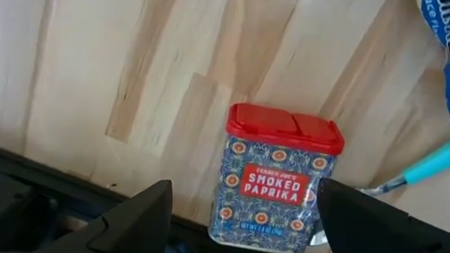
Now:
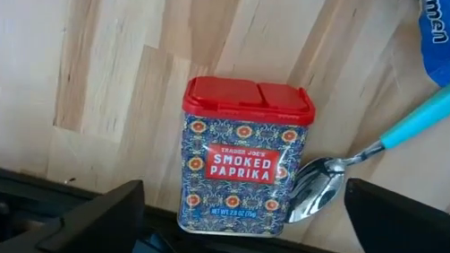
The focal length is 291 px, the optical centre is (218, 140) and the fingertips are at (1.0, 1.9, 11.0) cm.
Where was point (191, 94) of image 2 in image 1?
[234, 118]
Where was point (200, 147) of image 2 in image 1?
[238, 166]
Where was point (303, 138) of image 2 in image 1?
[332, 166]
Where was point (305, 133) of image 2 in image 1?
[334, 161]
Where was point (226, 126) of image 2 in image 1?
[264, 149]
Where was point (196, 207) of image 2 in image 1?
[227, 220]
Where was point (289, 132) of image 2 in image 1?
[319, 159]
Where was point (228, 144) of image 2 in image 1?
[263, 166]
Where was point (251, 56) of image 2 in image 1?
[287, 89]
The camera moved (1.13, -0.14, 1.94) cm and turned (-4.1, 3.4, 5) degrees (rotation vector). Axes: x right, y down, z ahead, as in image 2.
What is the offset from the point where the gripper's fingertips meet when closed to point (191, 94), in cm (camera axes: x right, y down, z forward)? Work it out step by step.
In image 1: (234, 118)
Lens distortion: small
Without the rotation = (234, 118) rotated by (4.1, -3.4, -5) degrees = (214, 96)
Parallax in x = 214 - 191 = 23 px
Pixels from centre = 214 - 218 = -4 px
Depth = (focal length · move right - pixels from centre · move ahead) / parallax = (291 · 1.13 - (-4) · 1.94) / 23 = (328.83 - (-7.76)) / 23 = 336.59 / 23 = 14.6 cm
Right of the camera = (x - centre x) · depth / focal length = (191 - 218) · 14.6 / 291 = -1.4 cm
Down from the camera = (y - centre y) · depth / focal length = (94 - 140) · 14.6 / 291 = -2.3 cm
From the fingertips = (right, down, depth) - fingertips = (-1.4, -2.3, 14.6) - (1.0, 1.9, 11.0) = (-2.4, -4.2, 3.6) cm
Would closing now pinch that exact spot? no
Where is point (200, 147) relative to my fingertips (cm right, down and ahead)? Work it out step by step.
In image 1: (238, 166)
Lens distortion: small
Without the rotation = (238, 166) rotated by (4.1, -3.4, -5) degrees = (222, 144)
Parallax in x = 222 - 200 = 22 px
Pixels from centre = 222 - 218 = 4 px
Depth = (focal length · move right - pixels from centre · move ahead) / parallax = (291 · 1.13 - 4 · 1.94) / 22 = (328.83 - 7.76) / 22 = 321.07 / 22 = 14.6 cm
Right of the camera = (x - centre x) · depth / focal length = (200 - 218) · 14.6 / 291 = -0.9 cm
Down from the camera = (y - centre y) · depth / focal length = (147 - 140) · 14.6 / 291 = 0.4 cm
From the fingertips = (right, down, depth) - fingertips = (-0.9, 0.4, 14.6) - (1.0, 1.9, 11.0) = (-1.9, -1.5, 3.6) cm
Would closing now pinch that exact spot? no
